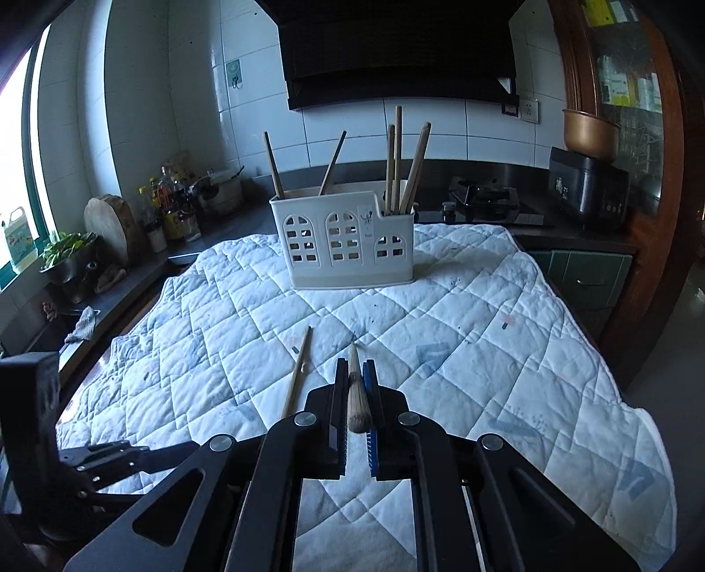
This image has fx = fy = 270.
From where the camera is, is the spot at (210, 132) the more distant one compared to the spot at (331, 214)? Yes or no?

yes

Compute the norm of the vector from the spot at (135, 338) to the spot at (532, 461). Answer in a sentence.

My estimate is 55.9 centimetres.

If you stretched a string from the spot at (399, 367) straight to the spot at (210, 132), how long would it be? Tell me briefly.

About 129.0 centimetres, straight-line.

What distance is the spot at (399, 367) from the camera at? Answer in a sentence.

The depth is 27.2 centimetres.

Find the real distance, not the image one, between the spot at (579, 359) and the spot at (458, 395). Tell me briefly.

16.4 centimetres

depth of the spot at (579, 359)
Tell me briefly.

Roughly 22.5 centimetres.

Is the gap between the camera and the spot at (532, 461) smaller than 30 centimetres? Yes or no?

yes

